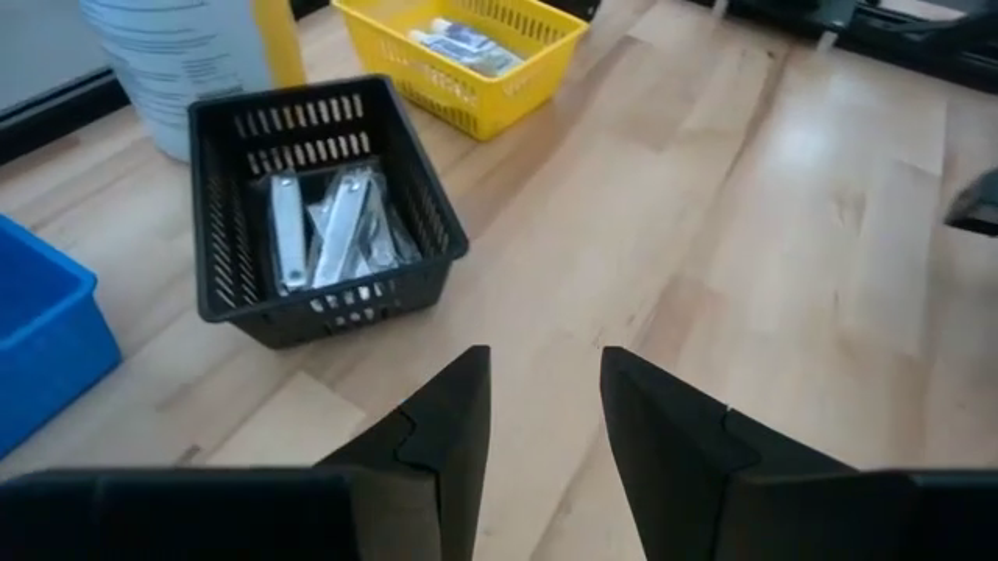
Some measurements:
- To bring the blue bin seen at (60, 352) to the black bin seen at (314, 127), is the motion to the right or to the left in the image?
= right
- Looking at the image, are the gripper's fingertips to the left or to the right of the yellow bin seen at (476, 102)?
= right
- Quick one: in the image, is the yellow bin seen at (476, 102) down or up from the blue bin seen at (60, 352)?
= up
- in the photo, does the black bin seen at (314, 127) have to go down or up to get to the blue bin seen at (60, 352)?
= down
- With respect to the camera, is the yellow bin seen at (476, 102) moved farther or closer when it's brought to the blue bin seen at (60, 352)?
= closer
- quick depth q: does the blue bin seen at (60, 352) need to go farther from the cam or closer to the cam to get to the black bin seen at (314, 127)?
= farther
